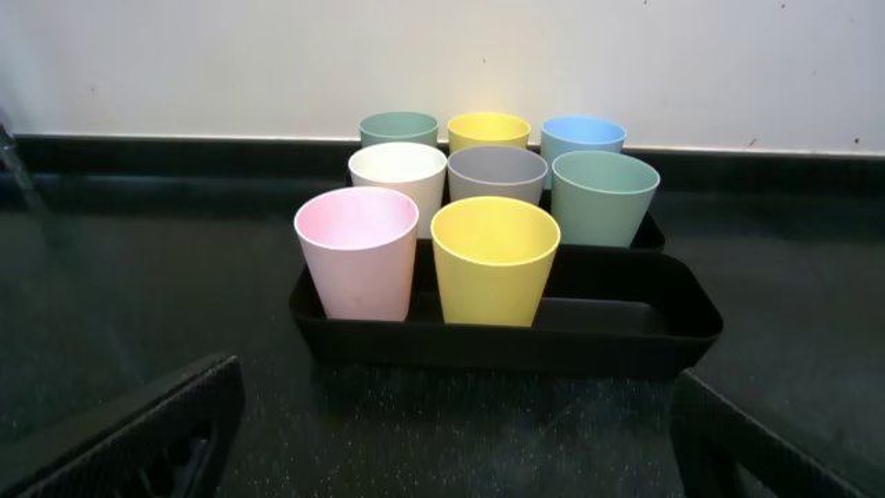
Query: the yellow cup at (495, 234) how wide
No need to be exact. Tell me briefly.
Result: In reality, the yellow cup at (495, 234) is 70 mm wide.
